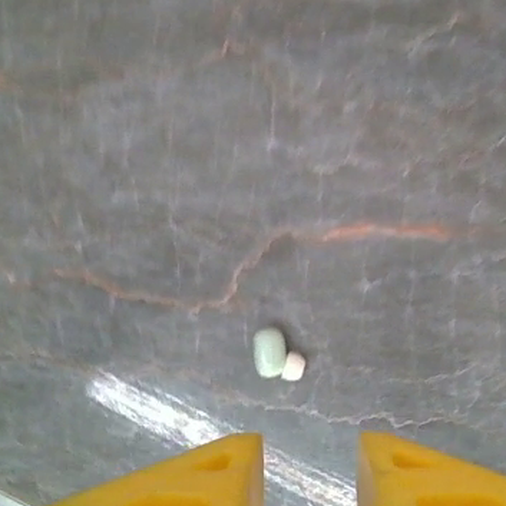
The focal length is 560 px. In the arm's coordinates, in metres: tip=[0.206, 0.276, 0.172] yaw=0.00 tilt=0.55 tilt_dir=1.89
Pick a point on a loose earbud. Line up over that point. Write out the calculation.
Loose earbud: pixel (271, 351)
Going straight down, the gripper lands at: (378, 349)
Gap right in the picture ≈ -0.046 m
Gap up in the picture ≈ -0.001 m
Picture right, in the arm's axes = (cos(yaw), sin(yaw)) = (cos(0.00), sin(0.00)) = (1.000, 0.000)
Picture up, in the arm's axes = (-sin(yaw), cos(yaw)) = (0.000, 1.000)
Move = gap right × picture right + gap up × picture up = -0.046 × (1.000, 0.000) + (-0.001) × (0.000, 1.000) = (-0.046, -0.001) m
New position = tip + move = (0.206, 0.276) + (-0.046, -0.001) = (0.160, 0.275) m
Length of the move = √((-0.046)² + (-0.001)²) = 0.046 m
Lined up before the move (within 0.02 m)? 0.046 ≥ 0.02, so no
